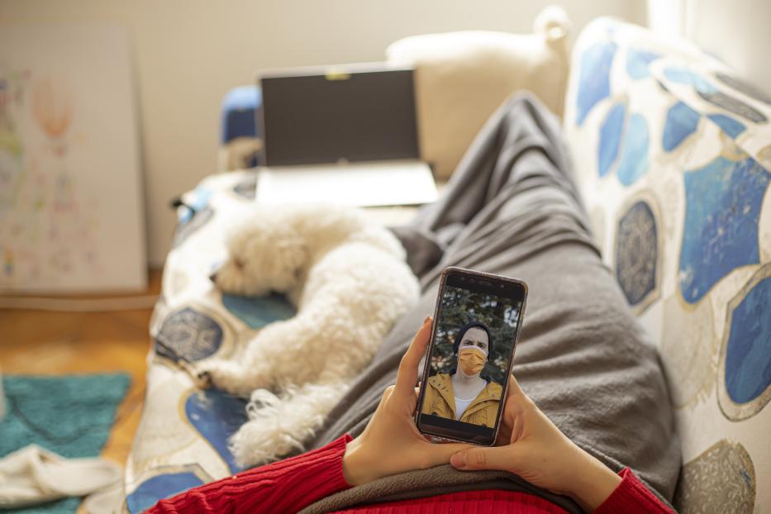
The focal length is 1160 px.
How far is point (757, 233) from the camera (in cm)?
126.0
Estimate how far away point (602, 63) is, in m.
1.90
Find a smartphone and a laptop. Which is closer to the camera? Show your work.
Smartphone: at (469, 356), depth ≈ 113.4 cm
Laptop: at (340, 138), depth ≈ 231.6 cm
Depths: 113.4 < 231.6
Answer: smartphone
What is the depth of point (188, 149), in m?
2.70
